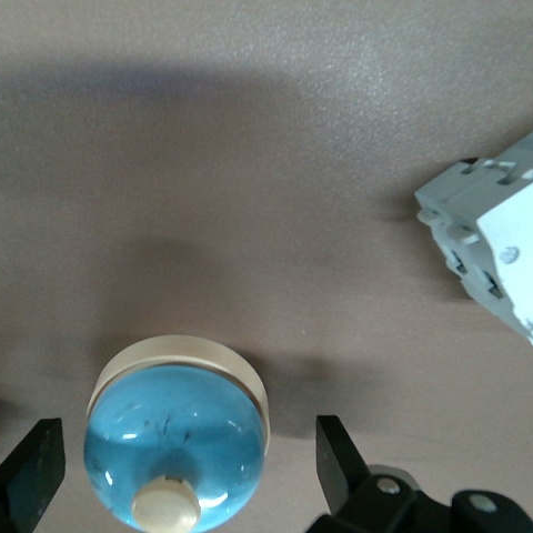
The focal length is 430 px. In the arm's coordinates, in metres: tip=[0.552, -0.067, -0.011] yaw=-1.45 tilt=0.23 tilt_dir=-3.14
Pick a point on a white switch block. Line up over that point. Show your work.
White switch block: pixel (510, 262)
Where the gripper would land: (189, 424)
Error right in the image ~ 0.081 m
Error up in the image ~ 0.079 m
Image right, in the arm's axes = (cos(yaw), sin(yaw)) = (cos(-1.45), sin(-1.45)) = (0.121, -0.993)
Image up, in the arm's axes = (-sin(yaw), cos(yaw)) = (0.993, 0.121)
Move = error right * image right + error up * image up = 0.081 * (0.121, -0.993) + 0.079 * (0.993, 0.121) = (0.088, -0.071) m
Goal = tip + move = (0.552, -0.067) + (0.088, -0.071) = (0.640, -0.138) m
Length of the move = sqrt(0.088**2 + (-0.071)**2) = 0.113 m
Lined up before the move (within 0.02 m)? 0.113 >= 0.02, so no
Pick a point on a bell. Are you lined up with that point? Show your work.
Bell: pixel (173, 444)
Where the gripper would land: (189, 424)
Error right in the image ~ 0.000 m
Error up in the image ~ 0.024 m, ignoring height (the point only appears below the landing spot because of the viewpoint)
Image right, in the arm's axes = (cos(yaw), sin(yaw)) = (cos(-1.45), sin(-1.45)) = (0.121, -0.993)
Image up, in the arm's axes = (-sin(yaw), cos(yaw)) = (0.993, 0.121)
Move = error right * image right + error up * image up = 0.000 * (0.121, -0.993) + 0.024 * (0.993, 0.121) = (0.024, 0.003) m
Goal = tip + move = (0.552, -0.067) + (0.024, 0.003) = (0.576, -0.064) m
Length of the move = sqrt(0.024**2 + 0.003**2) = 0.024 m
Lined up (within 0.02 m)? 0.024 >= 0.02, so no
